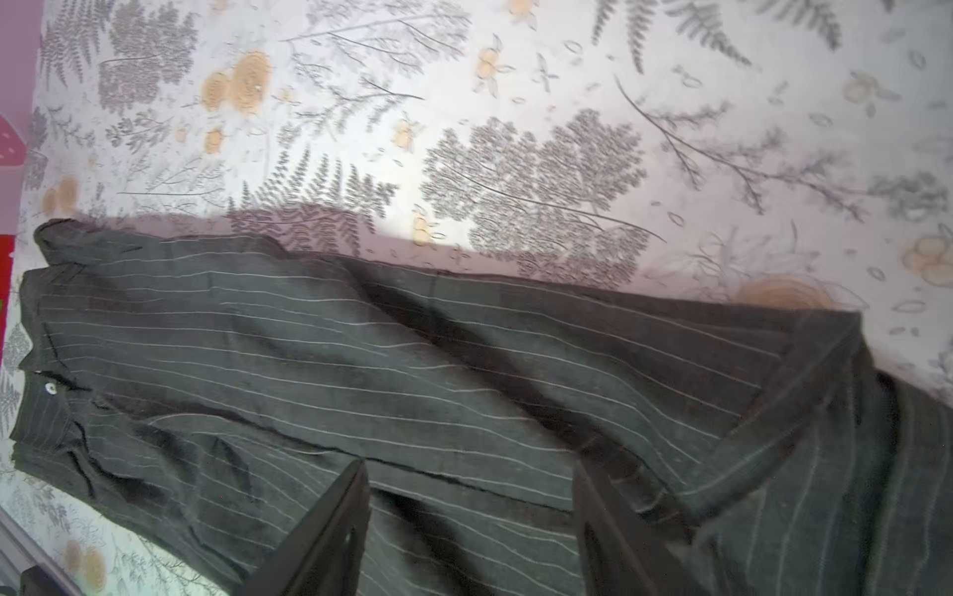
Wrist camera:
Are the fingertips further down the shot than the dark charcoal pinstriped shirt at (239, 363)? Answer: yes
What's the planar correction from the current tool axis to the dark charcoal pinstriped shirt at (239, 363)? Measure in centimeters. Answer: left: 14.8 and down: 5.0
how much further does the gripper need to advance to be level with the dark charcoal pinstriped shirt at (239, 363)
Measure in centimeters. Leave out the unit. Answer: 11.3
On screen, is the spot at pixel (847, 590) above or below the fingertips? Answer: below
